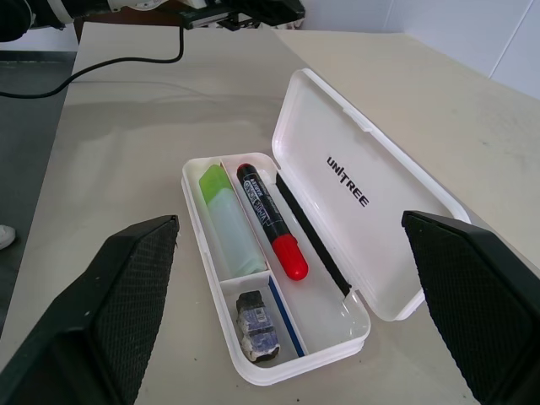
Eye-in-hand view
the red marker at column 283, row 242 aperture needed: 0.016 metres
